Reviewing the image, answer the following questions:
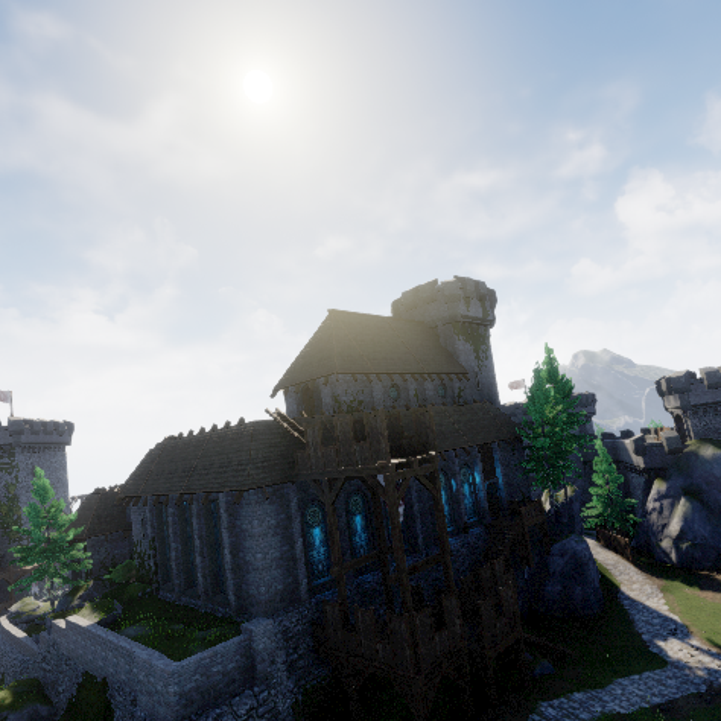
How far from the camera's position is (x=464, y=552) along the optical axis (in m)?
31.7

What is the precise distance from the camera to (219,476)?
24.5 metres

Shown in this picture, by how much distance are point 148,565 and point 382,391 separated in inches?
736

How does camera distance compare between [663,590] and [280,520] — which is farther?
[663,590]

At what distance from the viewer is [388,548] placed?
23567 millimetres

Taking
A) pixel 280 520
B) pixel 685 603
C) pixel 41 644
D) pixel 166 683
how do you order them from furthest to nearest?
pixel 685 603
pixel 41 644
pixel 280 520
pixel 166 683

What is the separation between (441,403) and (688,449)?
28337 millimetres

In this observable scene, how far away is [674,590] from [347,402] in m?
30.3

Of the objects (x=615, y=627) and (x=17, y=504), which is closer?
(x=615, y=627)

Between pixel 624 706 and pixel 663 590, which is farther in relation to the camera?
pixel 663 590

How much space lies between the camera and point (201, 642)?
20.4 metres

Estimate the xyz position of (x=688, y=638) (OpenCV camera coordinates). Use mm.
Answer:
(21033, 17872, 29147)

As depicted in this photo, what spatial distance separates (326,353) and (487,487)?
55.2ft

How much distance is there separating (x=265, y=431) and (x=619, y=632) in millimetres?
27855

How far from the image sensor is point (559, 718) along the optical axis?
20.4 m

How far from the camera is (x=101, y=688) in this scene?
74.9 ft

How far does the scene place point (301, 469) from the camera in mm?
23013

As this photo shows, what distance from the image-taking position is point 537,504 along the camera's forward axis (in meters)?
34.9

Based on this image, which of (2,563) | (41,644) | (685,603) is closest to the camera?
(41,644)

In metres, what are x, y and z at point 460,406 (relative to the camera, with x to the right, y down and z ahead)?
(8.05, 3.85, 38.48)

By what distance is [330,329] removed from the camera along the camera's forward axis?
116 ft

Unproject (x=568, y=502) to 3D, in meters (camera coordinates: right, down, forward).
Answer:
(18.00, 12.42, 40.54)

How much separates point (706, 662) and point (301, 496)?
2524 centimetres
